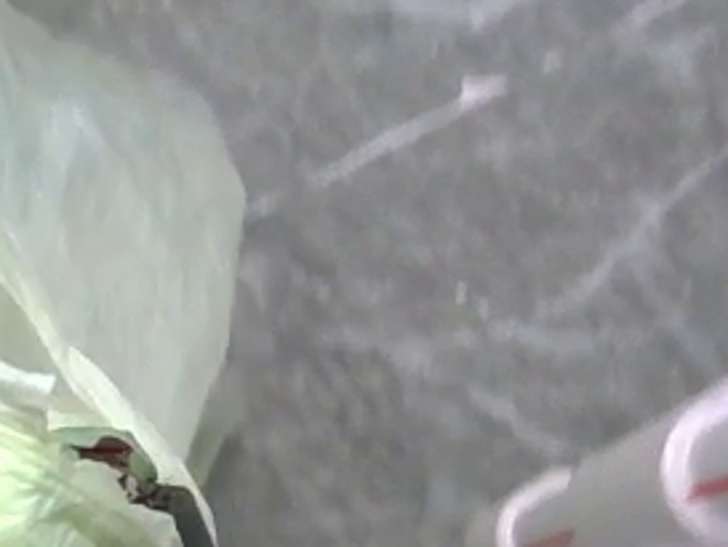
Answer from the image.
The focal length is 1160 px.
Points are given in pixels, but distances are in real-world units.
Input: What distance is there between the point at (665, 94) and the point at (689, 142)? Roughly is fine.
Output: ~1 in
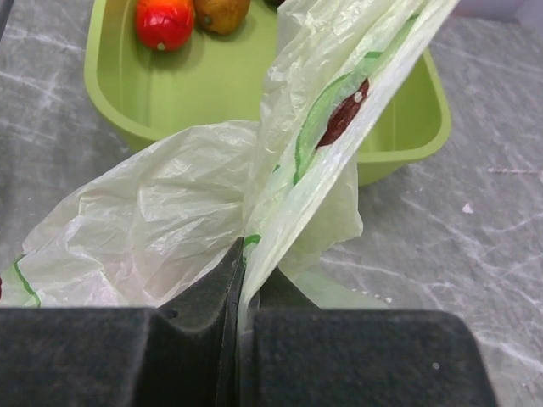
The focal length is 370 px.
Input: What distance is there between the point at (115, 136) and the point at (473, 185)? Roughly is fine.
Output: ~14 in
